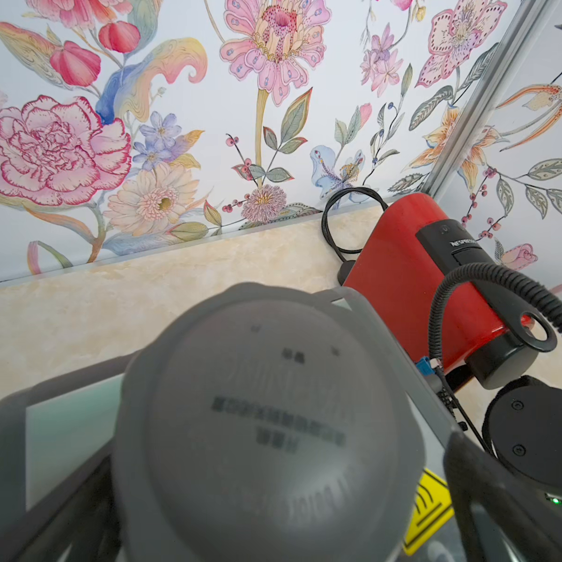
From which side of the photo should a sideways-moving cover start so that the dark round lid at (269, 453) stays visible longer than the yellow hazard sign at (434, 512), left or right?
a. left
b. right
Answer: b
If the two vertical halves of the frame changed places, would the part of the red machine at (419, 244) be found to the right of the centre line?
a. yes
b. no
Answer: b
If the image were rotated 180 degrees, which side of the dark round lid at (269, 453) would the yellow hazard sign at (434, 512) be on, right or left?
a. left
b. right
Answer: a
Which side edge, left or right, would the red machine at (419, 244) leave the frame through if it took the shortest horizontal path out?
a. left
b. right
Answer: b
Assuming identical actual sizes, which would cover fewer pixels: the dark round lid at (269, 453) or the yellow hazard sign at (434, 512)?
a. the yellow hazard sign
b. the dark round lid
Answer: a
